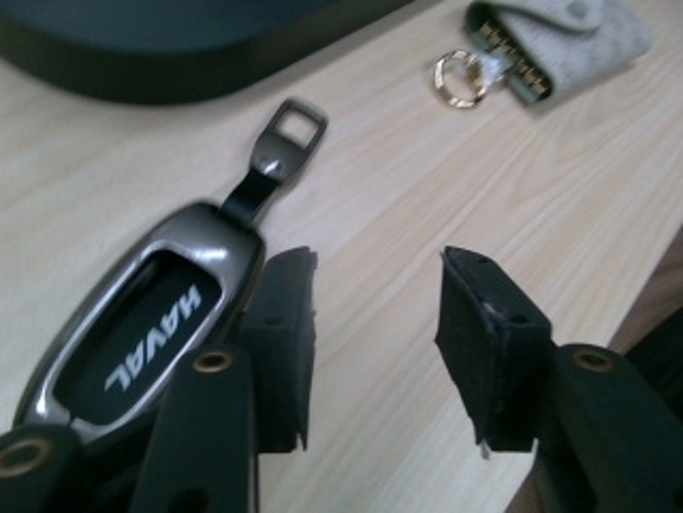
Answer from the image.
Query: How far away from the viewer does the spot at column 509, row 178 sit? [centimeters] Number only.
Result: 22.1
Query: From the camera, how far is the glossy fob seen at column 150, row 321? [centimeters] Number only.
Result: 14.1
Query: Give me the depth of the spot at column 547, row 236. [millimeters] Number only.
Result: 215
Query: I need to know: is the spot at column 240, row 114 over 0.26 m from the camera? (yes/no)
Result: No.
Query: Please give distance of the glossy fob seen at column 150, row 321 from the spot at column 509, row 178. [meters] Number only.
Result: 0.170
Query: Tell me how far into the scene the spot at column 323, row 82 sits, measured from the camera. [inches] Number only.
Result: 8.2
